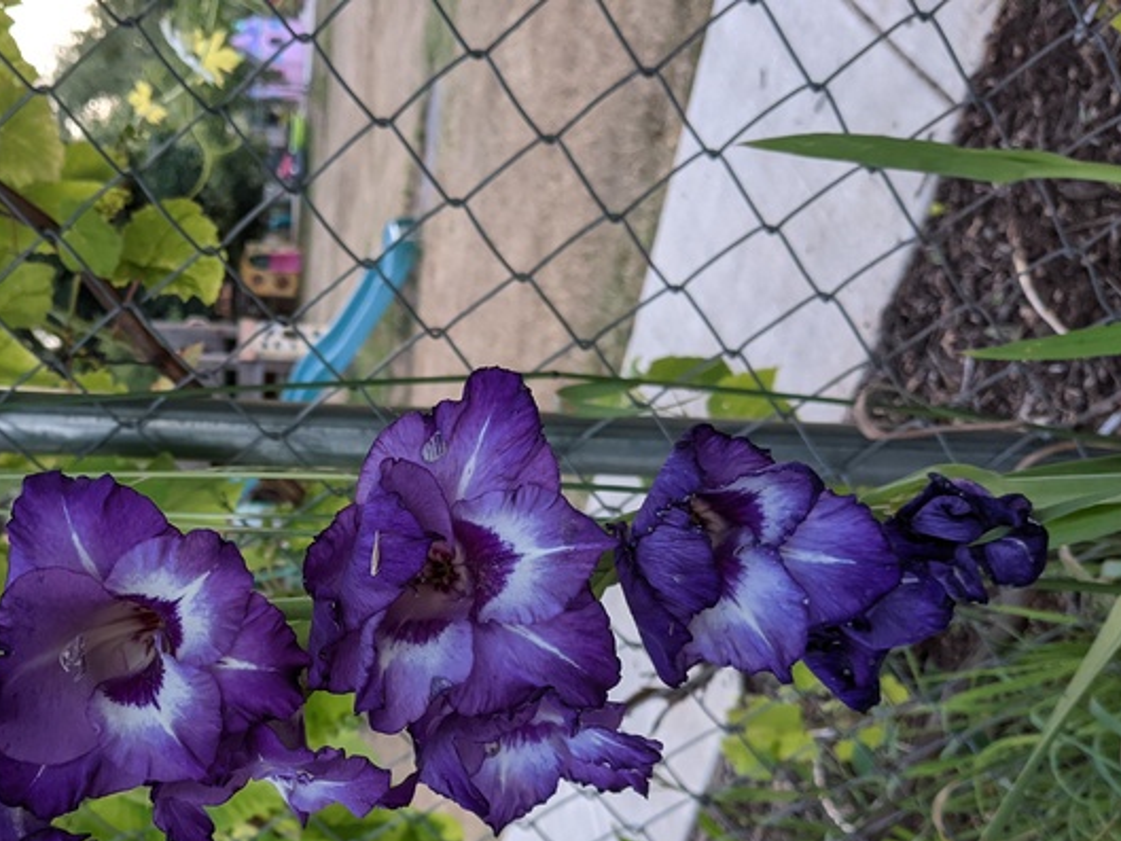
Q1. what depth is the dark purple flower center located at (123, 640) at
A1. Approx. 705 millimetres

